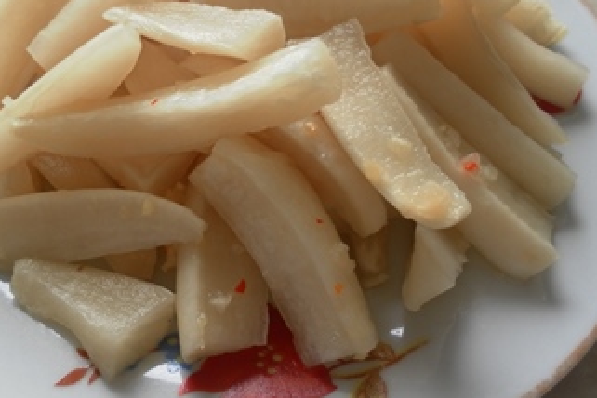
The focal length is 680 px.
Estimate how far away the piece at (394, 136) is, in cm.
16.1
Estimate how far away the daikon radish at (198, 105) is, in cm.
16.0
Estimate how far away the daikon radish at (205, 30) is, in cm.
16.8
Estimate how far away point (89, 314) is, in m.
0.145
